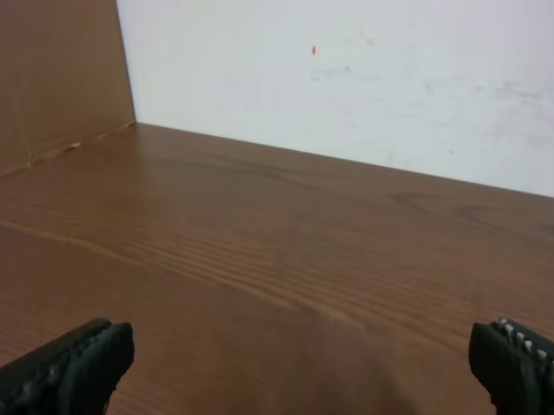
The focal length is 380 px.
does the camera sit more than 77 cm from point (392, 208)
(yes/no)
No.
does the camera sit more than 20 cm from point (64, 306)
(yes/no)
Yes.
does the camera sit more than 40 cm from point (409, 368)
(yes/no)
No.
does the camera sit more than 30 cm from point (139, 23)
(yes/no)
Yes.
